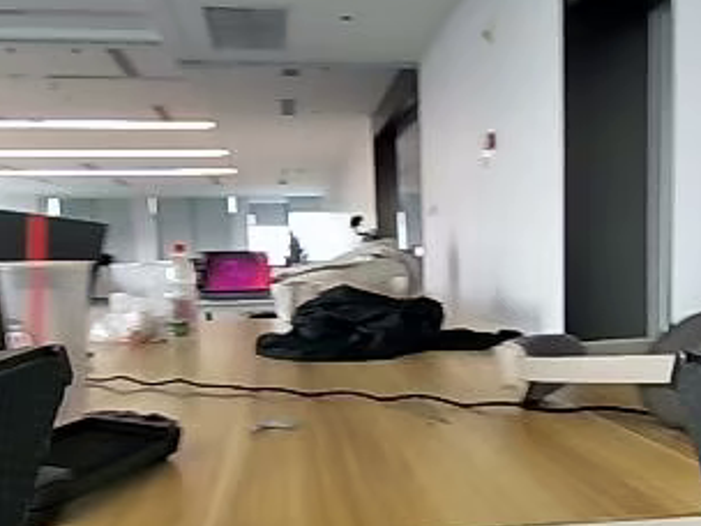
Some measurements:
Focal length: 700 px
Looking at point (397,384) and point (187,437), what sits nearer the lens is point (187,437).
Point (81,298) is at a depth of 68.9 centimeters.
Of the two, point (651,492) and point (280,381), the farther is point (280,381).
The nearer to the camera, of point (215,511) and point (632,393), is point (215,511).
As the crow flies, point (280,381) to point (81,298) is 31.7 centimeters.
